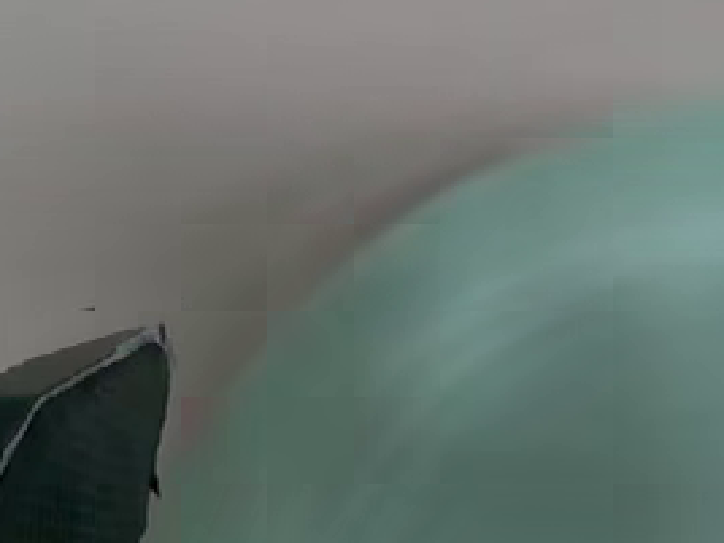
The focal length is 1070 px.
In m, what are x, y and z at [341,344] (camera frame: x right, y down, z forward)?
(-0.003, 0.012, 0.178)

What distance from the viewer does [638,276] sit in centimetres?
18.1

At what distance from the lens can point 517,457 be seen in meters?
0.164

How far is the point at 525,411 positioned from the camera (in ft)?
0.553

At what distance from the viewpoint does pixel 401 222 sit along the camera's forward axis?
19.1 cm

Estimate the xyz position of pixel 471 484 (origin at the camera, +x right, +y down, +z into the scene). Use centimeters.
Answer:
(1.7, 3.3, 16.2)

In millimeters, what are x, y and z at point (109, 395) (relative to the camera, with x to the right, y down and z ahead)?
(-21, 10, 89)

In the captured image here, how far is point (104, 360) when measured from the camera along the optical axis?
0.089 m

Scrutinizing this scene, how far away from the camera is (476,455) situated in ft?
0.541

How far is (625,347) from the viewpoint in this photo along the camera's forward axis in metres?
0.173

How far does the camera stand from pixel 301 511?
162 mm

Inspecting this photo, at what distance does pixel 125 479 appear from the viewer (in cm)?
9.2
